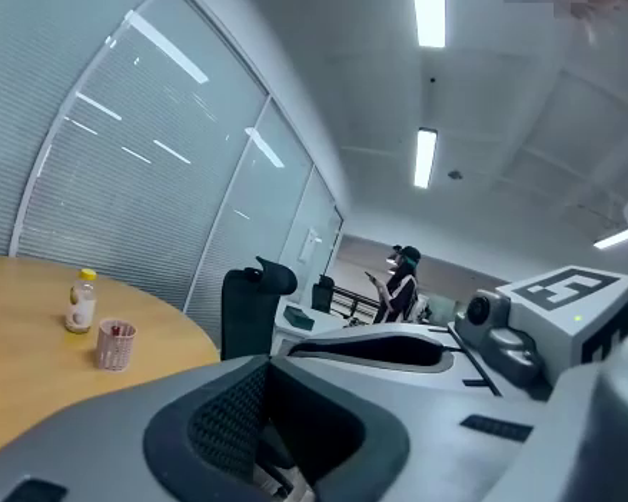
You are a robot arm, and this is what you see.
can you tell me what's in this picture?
it's an office-like room with a round-edged wooden table holding a bottle and a small pink cup-like container, some dark chairs by a glass partition, a person in a dark cap standing further back, and grey and white robot parts up close.
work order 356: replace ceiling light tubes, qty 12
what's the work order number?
work order 356
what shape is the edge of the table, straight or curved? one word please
curved
Which is nearer to us in this shot, the pen holder at (115, 345) or the spot at (226, 172)?
The pen holder at (115, 345)
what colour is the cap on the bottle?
the bottle's cap is yellow.
